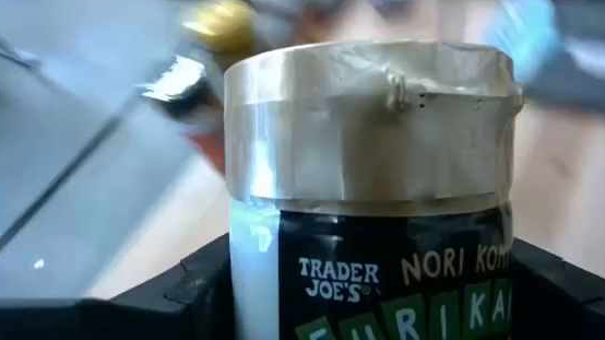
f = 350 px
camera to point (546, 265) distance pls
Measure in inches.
Around 2.7 inches.
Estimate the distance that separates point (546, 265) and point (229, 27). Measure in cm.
Around 26.2 centimeters.
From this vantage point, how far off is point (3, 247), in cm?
Around 161.1 centimeters.
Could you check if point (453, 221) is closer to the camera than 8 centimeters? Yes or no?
Yes.
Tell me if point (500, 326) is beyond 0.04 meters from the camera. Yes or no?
Yes.
